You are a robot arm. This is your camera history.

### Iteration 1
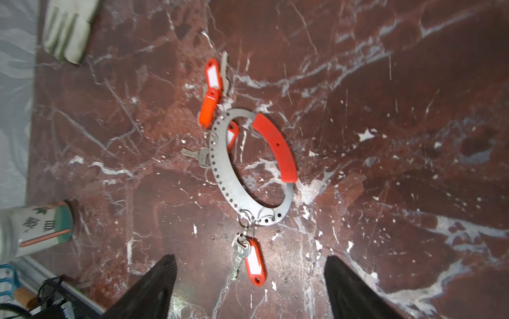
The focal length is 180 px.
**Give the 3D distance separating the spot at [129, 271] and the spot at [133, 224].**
~7.2 cm

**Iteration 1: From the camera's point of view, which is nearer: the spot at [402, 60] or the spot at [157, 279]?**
the spot at [157, 279]


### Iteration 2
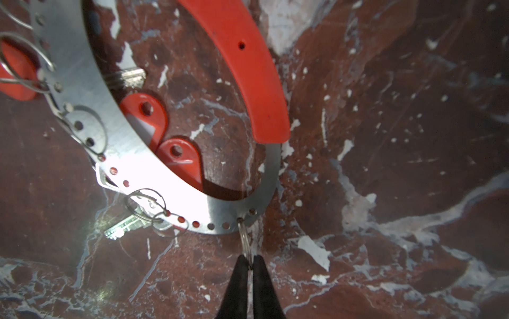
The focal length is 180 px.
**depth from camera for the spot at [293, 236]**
~10.3 cm

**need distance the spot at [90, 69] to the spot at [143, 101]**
~2.3 cm

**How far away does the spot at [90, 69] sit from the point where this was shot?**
~7.7 cm

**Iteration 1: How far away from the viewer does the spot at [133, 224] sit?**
~29.0 cm


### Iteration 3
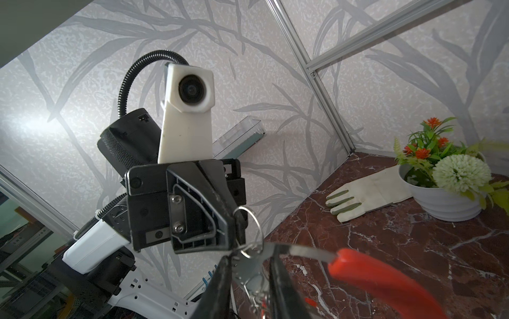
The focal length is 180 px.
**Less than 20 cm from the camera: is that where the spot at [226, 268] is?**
yes

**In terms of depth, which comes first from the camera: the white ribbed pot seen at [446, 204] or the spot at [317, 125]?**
the white ribbed pot seen at [446, 204]

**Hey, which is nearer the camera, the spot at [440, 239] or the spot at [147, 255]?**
the spot at [440, 239]

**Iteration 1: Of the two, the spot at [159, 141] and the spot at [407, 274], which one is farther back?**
the spot at [159, 141]

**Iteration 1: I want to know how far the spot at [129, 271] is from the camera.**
~29.2 cm

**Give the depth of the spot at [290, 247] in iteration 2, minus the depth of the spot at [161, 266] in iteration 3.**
-61.6 cm

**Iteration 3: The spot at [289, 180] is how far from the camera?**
~80.7 cm

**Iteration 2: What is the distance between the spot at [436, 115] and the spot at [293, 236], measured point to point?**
~8.7 cm

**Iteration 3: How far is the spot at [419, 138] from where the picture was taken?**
~40.3 cm

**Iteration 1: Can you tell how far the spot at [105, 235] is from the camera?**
~31.8 cm

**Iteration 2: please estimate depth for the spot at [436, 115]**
~7.9 cm

